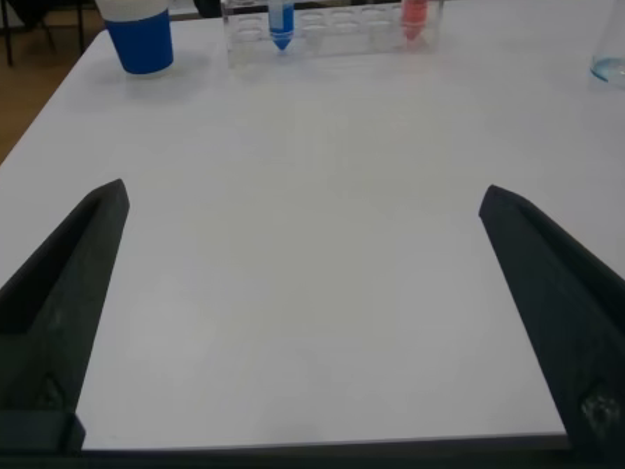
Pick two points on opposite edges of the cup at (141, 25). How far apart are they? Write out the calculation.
Real span: about 6.5 cm
Opposite edges: (107, 29), (170, 22)
Span in the image = sqrt((170 - 107)^2 + (29 - 22)^2) = 63 px
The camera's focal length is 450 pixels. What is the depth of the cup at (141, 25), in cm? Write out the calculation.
Depth = focal length * real span / span in the image = 450 * 6.5 / 63 = 46.4 cm
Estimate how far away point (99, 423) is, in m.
0.228
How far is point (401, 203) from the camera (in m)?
0.329
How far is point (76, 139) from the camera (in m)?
0.425
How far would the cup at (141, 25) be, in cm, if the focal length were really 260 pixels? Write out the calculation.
Depth = focal length * real span / span in the image = 260 * 6.5 / 63 = 26.8 cm
